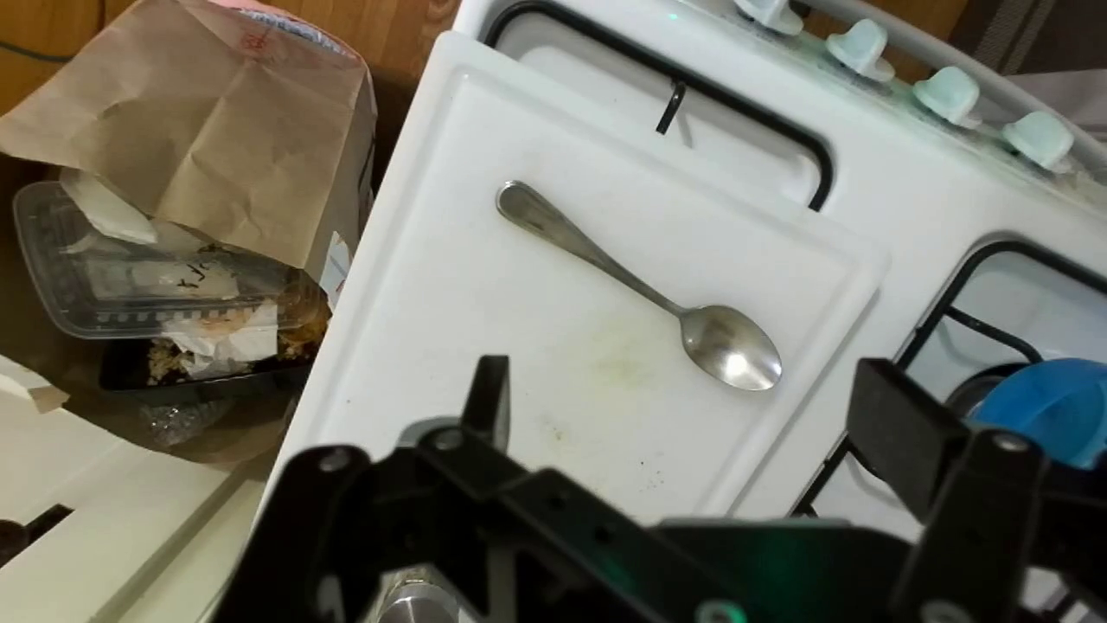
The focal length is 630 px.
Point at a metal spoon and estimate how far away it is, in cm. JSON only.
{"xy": [642, 283], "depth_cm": 36.9}
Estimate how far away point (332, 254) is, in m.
0.576
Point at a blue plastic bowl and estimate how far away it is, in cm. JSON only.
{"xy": [1042, 411], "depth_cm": 37.7}
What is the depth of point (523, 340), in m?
0.387
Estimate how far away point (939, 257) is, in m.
0.405
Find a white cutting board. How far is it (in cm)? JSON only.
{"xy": [451, 347], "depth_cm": 39.1}
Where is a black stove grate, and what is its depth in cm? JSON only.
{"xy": [937, 311], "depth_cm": 41.1}
